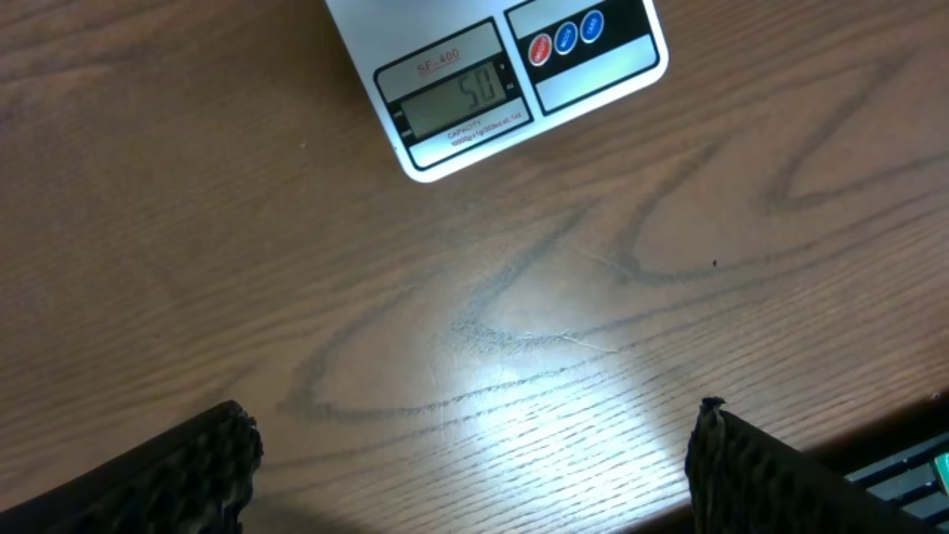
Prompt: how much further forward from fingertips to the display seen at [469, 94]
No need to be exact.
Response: 19cm

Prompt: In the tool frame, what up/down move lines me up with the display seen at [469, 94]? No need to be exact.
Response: 4cm up

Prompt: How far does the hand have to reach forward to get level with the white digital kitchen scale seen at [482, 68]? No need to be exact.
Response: 19cm

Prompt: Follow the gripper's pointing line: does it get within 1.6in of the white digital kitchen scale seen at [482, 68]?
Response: No

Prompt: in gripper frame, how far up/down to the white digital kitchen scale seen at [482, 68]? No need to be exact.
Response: 6cm up

